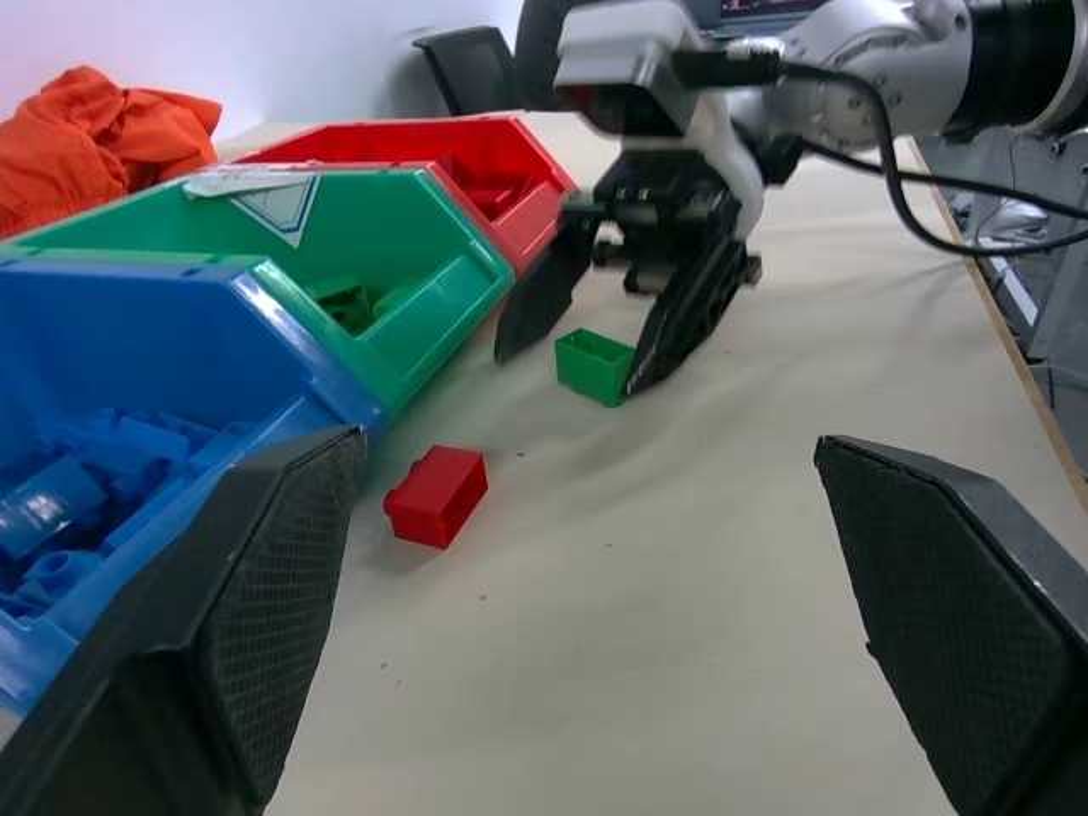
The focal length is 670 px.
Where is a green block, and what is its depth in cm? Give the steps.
Position in the image: (595, 364)
Edge pixels: (580, 393), (603, 336)
Span in pixels = √((603 - 580)² + (393 - 336)²) = 61 px
Actual span ≈ 2.5 cm
Depth = focal length × actual span / span in pixels = 670 × 2.5 / 61 = 27.5 cm
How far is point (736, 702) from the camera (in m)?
0.16
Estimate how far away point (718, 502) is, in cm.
21.9
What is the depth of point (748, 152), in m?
0.28
